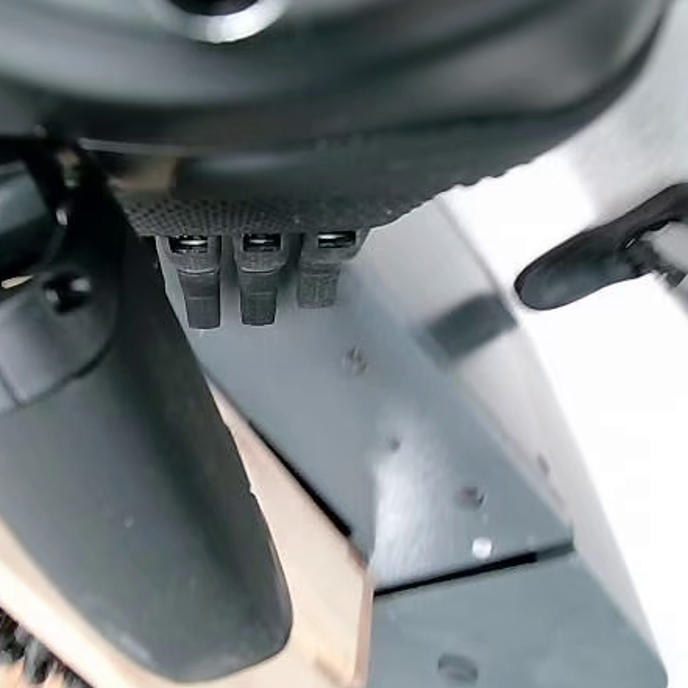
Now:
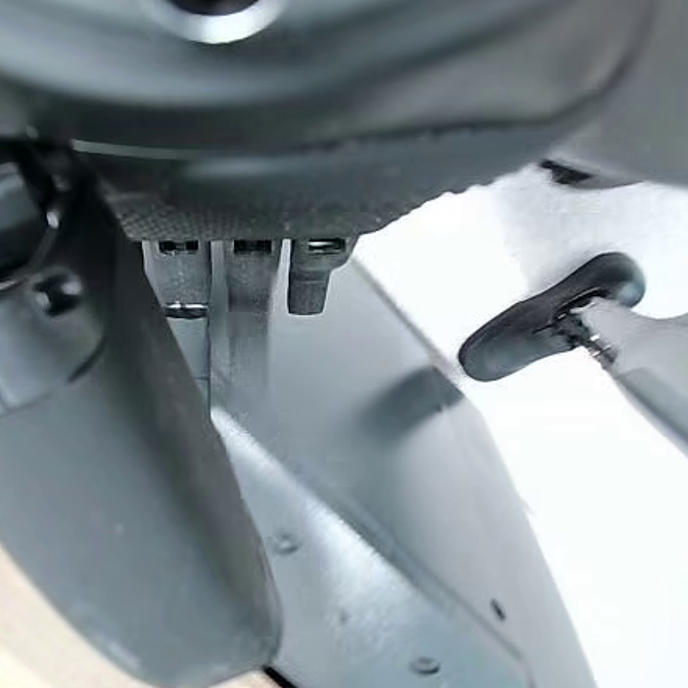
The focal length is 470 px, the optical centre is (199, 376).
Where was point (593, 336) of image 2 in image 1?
[662, 261]
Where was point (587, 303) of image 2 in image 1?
[660, 228]
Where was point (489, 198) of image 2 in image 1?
hidden
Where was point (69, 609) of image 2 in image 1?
on the gripper
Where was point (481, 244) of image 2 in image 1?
[554, 164]
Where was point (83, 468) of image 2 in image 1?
moved
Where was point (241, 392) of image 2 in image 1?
hidden
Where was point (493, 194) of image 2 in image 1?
hidden
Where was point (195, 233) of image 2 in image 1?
on the gripper
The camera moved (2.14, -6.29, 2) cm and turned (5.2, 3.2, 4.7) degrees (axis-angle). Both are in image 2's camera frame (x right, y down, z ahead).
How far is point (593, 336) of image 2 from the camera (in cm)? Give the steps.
In image 1: (662, 261)
Lens distortion: small
Without the rotation = (662, 261) rotated by (-5.2, -3.2, -4.7) degrees = (596, 276)
Disparity in y = 276 − 336 = -60 px
Pixels from centre = 276 − 376 = -100 px
Depth = (focal length × move down − pixels from centre × move ahead) ÷ disparity = (470 × (-6.29) − (-100) × 2) ÷ (-60) = (-2956.3 − (-200)) ÷ (-60) = -2756.3 ÷ (-60) = 45.9 cm
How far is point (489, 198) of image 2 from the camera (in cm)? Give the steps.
In image 1: hidden, so can't triangulate
Depth by eye ≈ 51.3 cm
